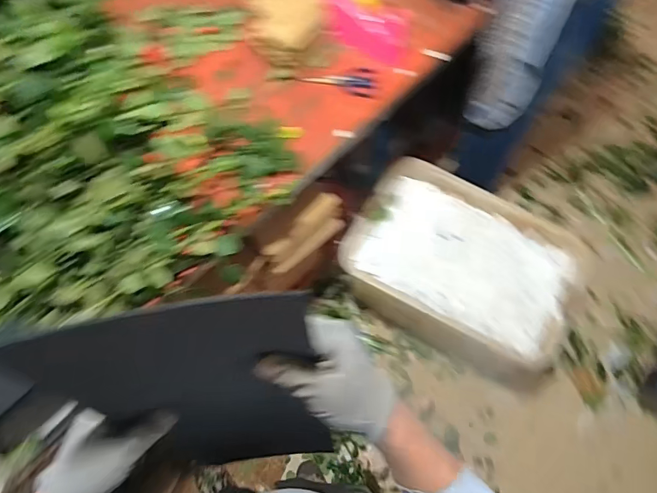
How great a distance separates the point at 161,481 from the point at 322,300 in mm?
764

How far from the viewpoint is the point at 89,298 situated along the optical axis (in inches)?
26.66

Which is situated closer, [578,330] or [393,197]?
[393,197]

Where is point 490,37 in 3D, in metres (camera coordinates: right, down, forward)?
(0.431, -0.551, 1.168)

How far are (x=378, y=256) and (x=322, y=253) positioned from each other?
21.7 cm

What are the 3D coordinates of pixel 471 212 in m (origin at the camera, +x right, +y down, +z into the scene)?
(0.473, -0.107, 1.411)

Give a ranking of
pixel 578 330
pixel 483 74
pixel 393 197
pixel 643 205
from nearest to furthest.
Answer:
pixel 483 74 < pixel 393 197 < pixel 578 330 < pixel 643 205

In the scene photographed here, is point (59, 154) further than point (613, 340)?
No

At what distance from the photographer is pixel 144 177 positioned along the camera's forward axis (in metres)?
0.799

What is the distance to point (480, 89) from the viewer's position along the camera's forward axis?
1.281 metres

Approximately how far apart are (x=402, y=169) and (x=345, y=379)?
1.169 meters

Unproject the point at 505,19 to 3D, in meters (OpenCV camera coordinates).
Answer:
(0.449, -0.568, 1.109)

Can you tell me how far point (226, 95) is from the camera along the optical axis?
93.7cm

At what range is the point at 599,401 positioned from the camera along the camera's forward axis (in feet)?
4.866

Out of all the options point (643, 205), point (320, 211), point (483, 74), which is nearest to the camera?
point (320, 211)

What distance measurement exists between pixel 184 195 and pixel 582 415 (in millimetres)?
1526

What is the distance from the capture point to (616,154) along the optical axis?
1.995 m

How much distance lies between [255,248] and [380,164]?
0.609 metres

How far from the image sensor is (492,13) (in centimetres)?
111.6

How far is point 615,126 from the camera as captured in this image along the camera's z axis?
6.536 ft

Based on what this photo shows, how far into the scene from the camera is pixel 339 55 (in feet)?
3.238

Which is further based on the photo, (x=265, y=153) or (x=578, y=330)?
(x=578, y=330)

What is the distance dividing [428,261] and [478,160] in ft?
1.275
